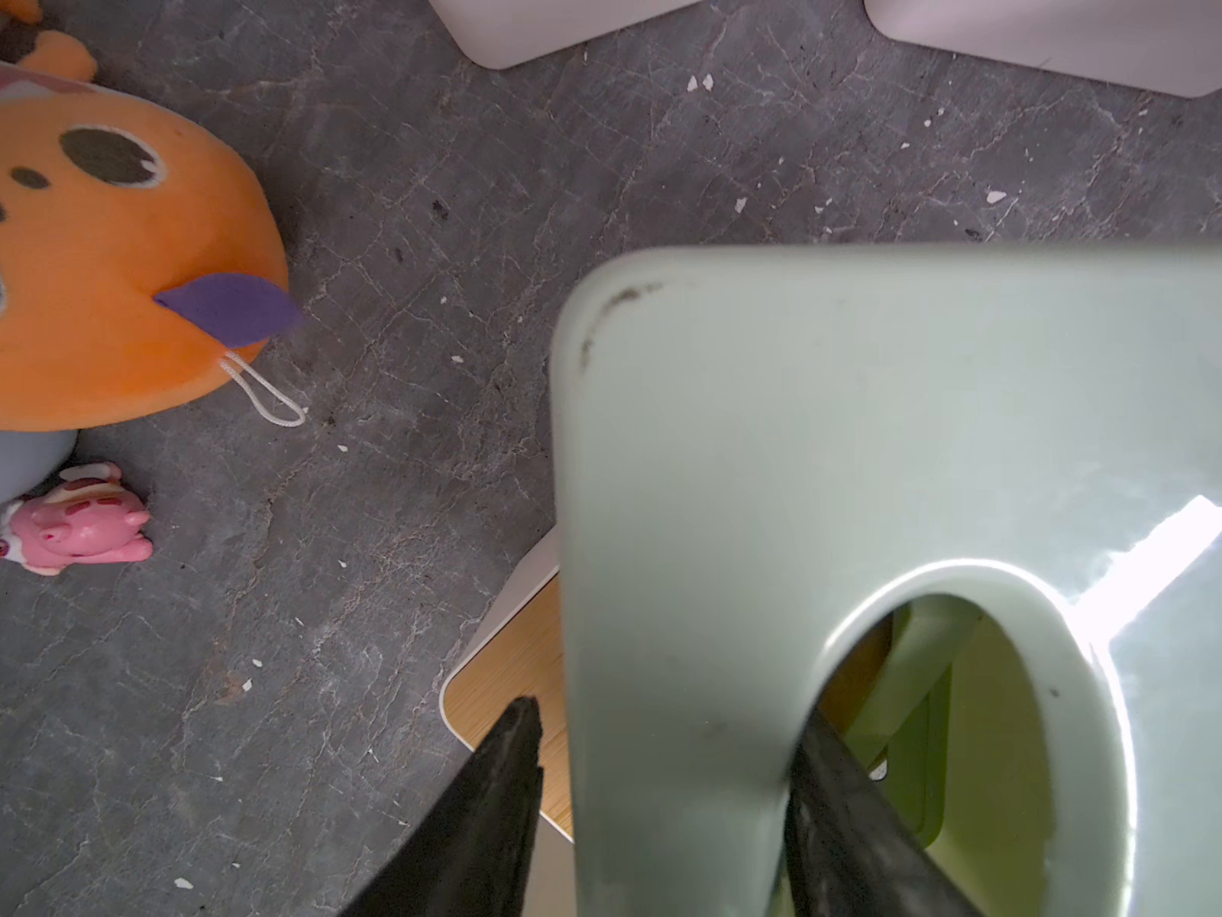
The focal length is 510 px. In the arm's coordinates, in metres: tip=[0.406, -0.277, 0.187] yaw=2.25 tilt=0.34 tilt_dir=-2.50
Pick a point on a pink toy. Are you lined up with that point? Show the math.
Pink toy: pixel (81, 523)
Spot straight below the gripper: (652, 497)
Offset right in the picture ≈ -0.255 m
Offset up in the picture ≈ -0.002 m
Picture right, in the arm's axes = (cos(yaw), sin(yaw)) = (cos(2.25), sin(2.25)) = (-0.628, 0.778)
Picture up, in the arm's axes = (-sin(yaw), cos(yaw)) = (-0.778, -0.628)
Move = offset right · picture right + offset up · picture up = -0.255 · (-0.628, 0.778) + (-0.002) · (-0.778, -0.628) = (0.162, -0.197) m
Goal = tip + move = (0.406, -0.277) + (0.162, -0.197) = (0.568, -0.474) m
Length of the move = √(0.162² + (-0.197)²) = 0.255 m
Lined up (within 0.02 m)? 0.255 ≥ 0.02, so no
